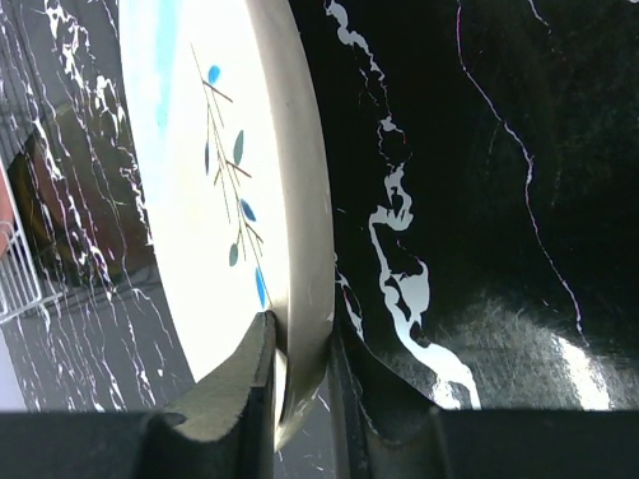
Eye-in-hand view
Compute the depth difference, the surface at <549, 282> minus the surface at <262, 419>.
7.3 centimetres

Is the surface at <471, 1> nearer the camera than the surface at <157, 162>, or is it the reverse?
The surface at <471, 1>

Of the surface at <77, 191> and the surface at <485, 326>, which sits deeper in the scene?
The surface at <77, 191>

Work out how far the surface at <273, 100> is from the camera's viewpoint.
10.9 centimetres

